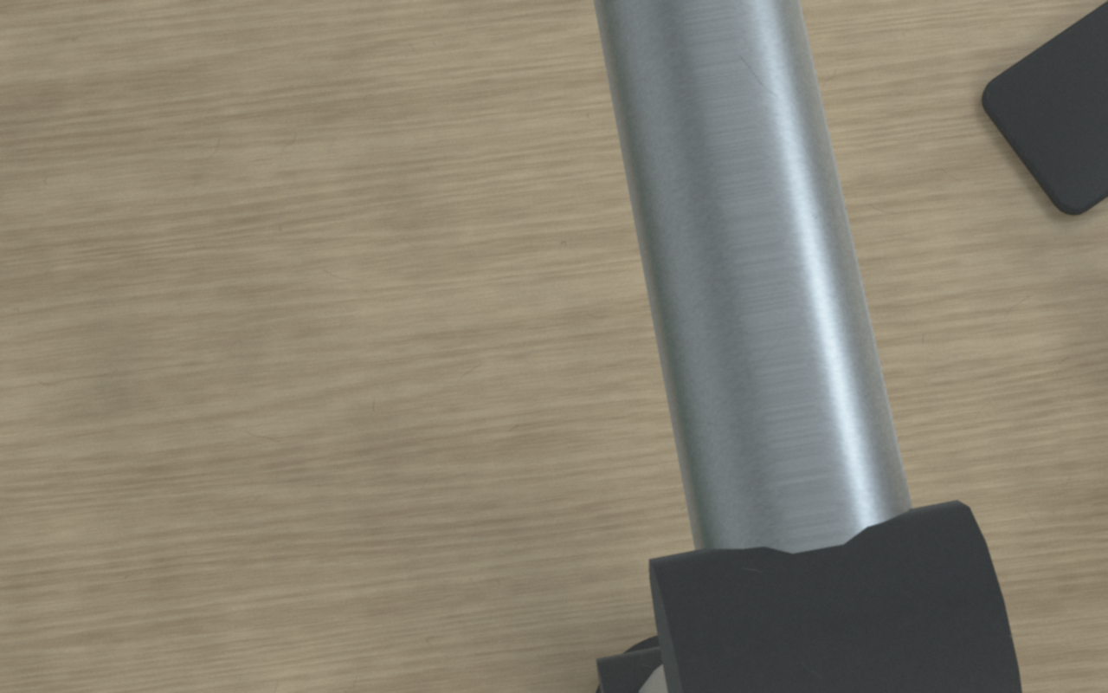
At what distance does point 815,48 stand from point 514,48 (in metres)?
0.13

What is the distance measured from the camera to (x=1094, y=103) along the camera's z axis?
1233mm

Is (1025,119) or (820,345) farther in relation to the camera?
(1025,119)

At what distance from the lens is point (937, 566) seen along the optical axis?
0.54 meters

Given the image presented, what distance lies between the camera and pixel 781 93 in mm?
590

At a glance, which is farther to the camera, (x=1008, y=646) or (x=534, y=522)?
(x=534, y=522)

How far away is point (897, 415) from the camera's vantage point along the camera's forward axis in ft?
3.99

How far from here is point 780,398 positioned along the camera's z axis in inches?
21.94

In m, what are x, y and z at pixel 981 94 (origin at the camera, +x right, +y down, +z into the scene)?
(0.188, -0.111, 1.242)

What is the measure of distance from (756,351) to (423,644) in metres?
0.66

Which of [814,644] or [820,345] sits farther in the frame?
[820,345]

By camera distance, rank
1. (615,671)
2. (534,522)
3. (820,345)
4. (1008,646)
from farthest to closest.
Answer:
1. (534,522)
2. (615,671)
3. (820,345)
4. (1008,646)

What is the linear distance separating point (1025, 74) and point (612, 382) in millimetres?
226

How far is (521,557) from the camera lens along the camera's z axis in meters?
1.21

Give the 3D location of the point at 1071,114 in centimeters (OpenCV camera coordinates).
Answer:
(22.6, -10.1, 123.2)

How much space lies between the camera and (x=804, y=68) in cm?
60.0

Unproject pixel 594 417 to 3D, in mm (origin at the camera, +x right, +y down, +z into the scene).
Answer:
(17, 30, 1217)

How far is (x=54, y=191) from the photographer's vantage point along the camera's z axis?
1.24 m

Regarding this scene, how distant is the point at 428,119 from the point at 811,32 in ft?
0.57

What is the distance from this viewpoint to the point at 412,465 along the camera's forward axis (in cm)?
121.4

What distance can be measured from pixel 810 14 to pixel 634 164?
66.7 cm

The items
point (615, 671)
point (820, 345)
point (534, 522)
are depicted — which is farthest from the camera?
point (534, 522)
